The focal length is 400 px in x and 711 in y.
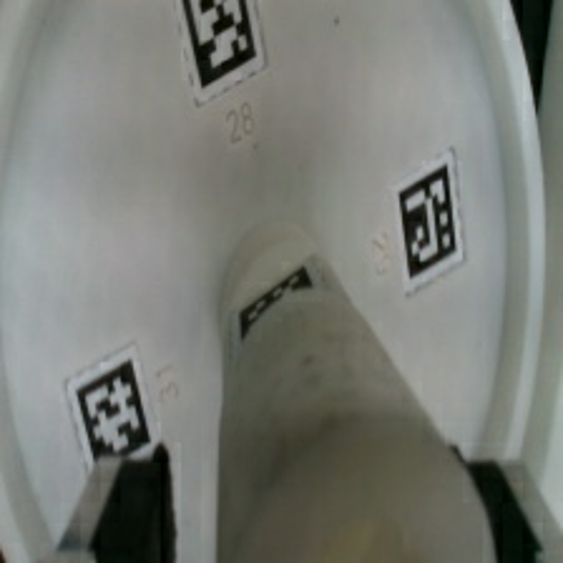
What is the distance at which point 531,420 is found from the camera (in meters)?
0.163

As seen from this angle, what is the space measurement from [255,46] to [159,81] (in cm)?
3.3

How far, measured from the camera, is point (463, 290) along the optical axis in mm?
162

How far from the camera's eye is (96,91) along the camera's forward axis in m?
0.130

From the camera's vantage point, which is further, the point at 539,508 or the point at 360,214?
the point at 360,214

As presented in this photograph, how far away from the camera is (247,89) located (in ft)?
0.453

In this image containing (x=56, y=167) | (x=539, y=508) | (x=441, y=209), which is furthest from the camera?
(x=441, y=209)

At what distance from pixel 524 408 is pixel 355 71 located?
10.4cm

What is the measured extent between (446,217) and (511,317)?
38 millimetres

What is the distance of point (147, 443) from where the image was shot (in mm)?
148

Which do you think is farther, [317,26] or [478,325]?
[478,325]

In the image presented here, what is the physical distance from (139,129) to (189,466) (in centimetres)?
7.2

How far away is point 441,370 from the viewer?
0.539ft

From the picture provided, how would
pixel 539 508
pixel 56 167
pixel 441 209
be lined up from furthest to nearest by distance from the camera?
pixel 441 209 → pixel 56 167 → pixel 539 508

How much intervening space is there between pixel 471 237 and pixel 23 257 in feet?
0.538

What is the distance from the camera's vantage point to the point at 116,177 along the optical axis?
13.5 centimetres

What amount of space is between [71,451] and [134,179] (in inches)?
2.37

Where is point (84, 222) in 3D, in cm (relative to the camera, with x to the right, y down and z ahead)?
(-6.8, -1.0, 13.5)

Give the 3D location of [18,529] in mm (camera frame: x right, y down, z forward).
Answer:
(-90, 48, 133)

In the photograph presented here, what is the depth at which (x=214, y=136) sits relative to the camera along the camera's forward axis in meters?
0.138

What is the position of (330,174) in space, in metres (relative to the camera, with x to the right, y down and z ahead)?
(0.017, -0.021, 0.147)

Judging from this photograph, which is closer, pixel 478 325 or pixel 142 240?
pixel 142 240

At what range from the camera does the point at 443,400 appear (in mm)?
166
